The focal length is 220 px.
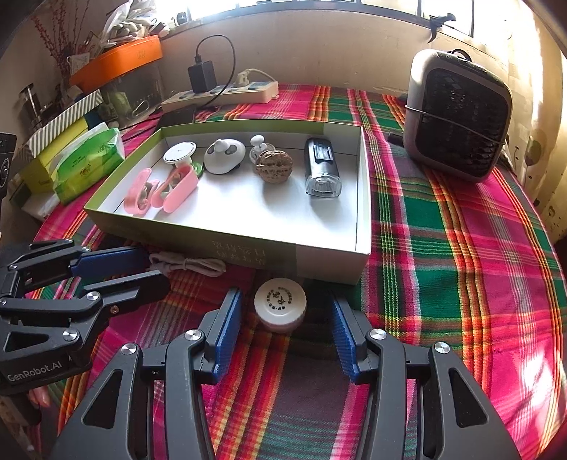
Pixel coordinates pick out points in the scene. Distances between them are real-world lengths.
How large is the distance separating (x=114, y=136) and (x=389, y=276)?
37.7cm

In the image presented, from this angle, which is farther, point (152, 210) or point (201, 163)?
point (201, 163)

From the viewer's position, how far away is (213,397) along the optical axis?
91mm

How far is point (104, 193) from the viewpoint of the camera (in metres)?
0.171

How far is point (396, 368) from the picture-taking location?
5.6 centimetres

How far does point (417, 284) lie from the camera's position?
12.4 cm

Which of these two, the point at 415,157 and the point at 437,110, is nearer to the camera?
the point at 437,110

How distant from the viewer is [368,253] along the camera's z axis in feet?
0.336

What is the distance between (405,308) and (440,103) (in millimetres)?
186

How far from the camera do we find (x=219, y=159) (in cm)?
20.2

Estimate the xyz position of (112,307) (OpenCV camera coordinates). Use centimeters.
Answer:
(-8.4, 3.7, 8.0)

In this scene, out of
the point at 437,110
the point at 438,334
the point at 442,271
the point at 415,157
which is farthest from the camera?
the point at 415,157

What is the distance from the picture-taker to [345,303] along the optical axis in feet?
0.328

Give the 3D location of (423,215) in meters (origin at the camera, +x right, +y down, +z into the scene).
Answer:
(0.118, -0.013, 0.163)

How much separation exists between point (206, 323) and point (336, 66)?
0.538m

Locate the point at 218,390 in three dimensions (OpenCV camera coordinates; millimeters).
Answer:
(-35, 86, 94)

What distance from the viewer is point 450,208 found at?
163 mm

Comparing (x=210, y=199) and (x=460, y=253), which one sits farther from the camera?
(x=210, y=199)

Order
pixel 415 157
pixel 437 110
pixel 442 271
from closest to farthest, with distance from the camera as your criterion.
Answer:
pixel 442 271
pixel 437 110
pixel 415 157

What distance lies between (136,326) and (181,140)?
220 mm

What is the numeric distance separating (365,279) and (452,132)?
6.78 inches

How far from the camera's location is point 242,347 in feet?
0.362

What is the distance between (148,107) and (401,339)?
0.686m
